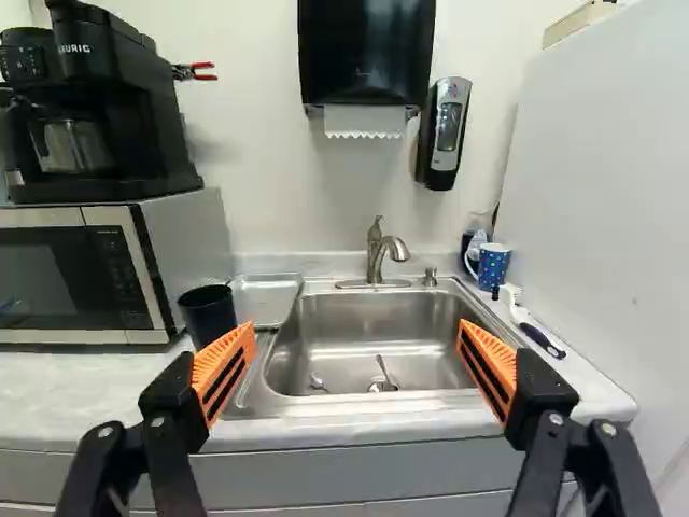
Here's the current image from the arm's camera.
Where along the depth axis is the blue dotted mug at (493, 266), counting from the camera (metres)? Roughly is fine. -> The blue dotted mug at (493, 266) sits about 0.81 m away.
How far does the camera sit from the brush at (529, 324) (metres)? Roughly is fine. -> About 0.62 m from the camera.
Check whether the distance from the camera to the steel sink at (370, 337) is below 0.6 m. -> No
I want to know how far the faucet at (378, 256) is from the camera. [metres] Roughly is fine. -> Its depth is about 0.80 m.
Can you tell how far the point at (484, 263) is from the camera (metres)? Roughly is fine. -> Roughly 0.82 m from the viewpoint.
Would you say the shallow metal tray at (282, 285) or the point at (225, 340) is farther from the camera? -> The shallow metal tray at (282, 285) is deeper.
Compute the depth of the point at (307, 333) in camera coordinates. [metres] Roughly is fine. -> That's 0.85 m.
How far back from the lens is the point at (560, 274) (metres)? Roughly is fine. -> The camera is 0.62 m from the point at (560, 274).
